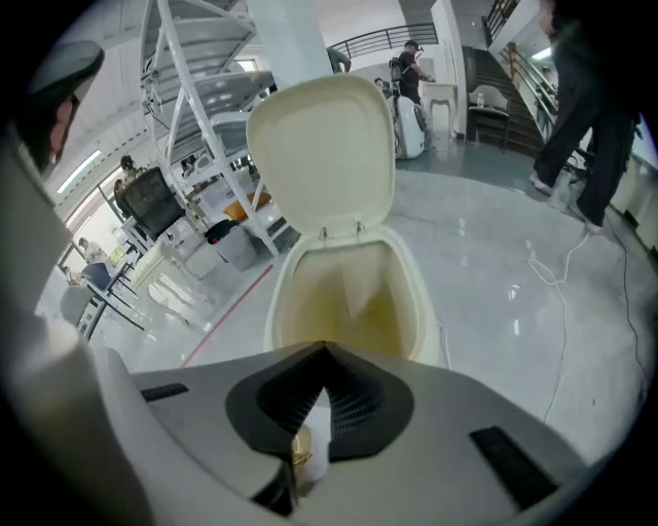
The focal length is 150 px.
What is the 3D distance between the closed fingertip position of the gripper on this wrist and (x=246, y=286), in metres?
0.81

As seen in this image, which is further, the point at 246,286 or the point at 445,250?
the point at 246,286

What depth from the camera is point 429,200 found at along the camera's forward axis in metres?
0.69

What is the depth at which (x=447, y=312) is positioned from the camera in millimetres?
446

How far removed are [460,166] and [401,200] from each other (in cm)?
38.7

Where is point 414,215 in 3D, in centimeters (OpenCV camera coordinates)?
(49.3, -26.3, 79.1)

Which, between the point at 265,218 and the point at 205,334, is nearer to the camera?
the point at 205,334

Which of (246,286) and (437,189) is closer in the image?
(437,189)

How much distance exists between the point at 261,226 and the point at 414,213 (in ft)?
2.77

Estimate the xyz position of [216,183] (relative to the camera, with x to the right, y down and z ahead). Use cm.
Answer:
(-101.8, -71.6, 114.5)

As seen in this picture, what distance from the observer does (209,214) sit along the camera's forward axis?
1.30 metres

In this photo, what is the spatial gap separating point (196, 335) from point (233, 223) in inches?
26.73

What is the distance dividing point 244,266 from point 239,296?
0.641ft

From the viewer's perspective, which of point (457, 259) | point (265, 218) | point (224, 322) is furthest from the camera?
point (265, 218)

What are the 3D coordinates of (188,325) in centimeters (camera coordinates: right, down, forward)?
(-80.9, 37.0, 68.1)

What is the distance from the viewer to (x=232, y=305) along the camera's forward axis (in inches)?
28.07

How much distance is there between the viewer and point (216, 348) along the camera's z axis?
0.56 metres

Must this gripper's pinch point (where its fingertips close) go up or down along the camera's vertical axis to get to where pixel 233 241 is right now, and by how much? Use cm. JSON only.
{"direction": "up", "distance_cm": 15.9}

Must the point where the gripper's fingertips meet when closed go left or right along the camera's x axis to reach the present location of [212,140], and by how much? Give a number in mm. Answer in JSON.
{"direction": "left", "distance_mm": 458}

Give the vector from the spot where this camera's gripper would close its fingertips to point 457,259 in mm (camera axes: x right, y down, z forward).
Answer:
(576, -63, 461)

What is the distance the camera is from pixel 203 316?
70.2 cm

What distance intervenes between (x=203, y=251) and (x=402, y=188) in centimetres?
172.5

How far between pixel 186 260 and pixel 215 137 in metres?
1.39

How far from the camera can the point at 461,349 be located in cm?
35.5

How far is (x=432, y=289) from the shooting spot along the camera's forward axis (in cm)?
52.2

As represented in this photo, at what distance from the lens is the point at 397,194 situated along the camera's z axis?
77.5 cm

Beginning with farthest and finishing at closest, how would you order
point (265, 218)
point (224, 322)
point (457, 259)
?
point (265, 218)
point (224, 322)
point (457, 259)
